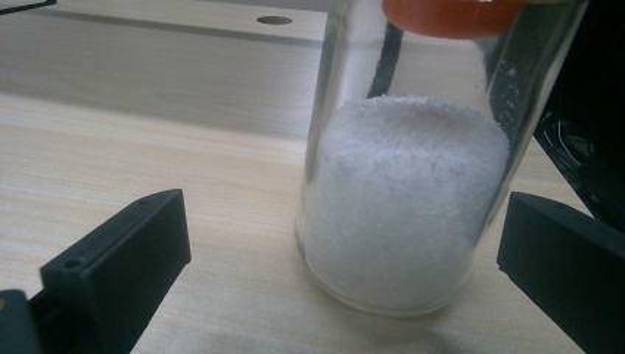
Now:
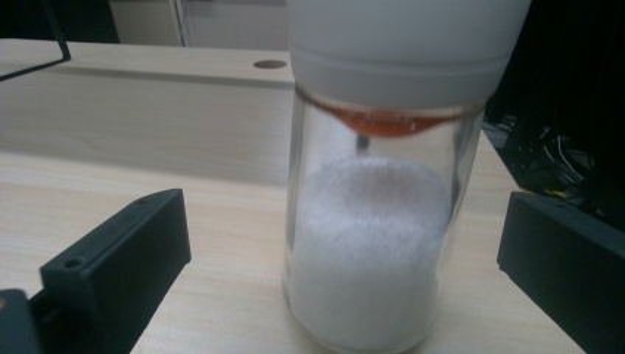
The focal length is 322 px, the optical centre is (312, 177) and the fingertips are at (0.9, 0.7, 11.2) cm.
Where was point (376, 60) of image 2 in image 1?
out of view
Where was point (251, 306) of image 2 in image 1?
[258, 258]
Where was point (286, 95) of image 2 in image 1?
[292, 50]
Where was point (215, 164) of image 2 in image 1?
[216, 113]
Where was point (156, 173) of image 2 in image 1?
[150, 119]
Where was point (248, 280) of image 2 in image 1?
[254, 232]
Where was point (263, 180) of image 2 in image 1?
[268, 131]
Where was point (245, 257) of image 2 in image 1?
[250, 208]
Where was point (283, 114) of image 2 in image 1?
[290, 68]
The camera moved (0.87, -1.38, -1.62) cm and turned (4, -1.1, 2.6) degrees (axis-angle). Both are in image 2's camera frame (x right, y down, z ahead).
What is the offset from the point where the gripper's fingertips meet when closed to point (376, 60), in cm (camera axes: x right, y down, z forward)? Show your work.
Match in image 1: out of view, so can't triangulate
Depth ≈ 7.2 cm
Right of the camera = (x − centre x) × depth / focal length = (376 − 312) × 7.2 / 322 = 1.4 cm
Down from the camera = (y − centre y) × depth / focal length = (60 − 177) × 7.2 / 322 = -2.6 cm
Offset = (right, down, depth) − fingertips = (1.4, -2.6, 7.2) − (0.9, 0.7, 11.2) = (0.5, -3.3, -4.0) cm
Between the fingers? no
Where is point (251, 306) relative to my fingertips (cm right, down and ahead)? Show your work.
Match in image 1: (258, 258)
Lens distortion: small
Without the rotation = (258, 258) rotated by (-4, 1.1, -2.6) degrees = (268, 284)
Disparity in y = 284 − 306 = -22 px
Pixels from centre = 284 − 177 = 107 px
Depth = (focal length × move down − pixels from centre × move ahead) / disparity = (322 × (-1.38) − 107 × (-1.62)) / (-22) = (-444.36 − (-173.34)) / (-22) = -271.02 / (-22) = 12.3 cm
Right of the camera = (x − centre x) × depth / focal length = (251 − 312) × 12.3 / 322 = -2.3 cm
Down from the camera = (y − centre y) × depth / focal length = (306 − 177) × 12.3 / 322 = 4.9 cm
Offset = (right, down, depth) − fingertips = (-2.3, 4.9, 12.3) − (0.9, 0.7, 11.2) = (-3.2, 4.2, 1.1) cm
Between the fingers? no
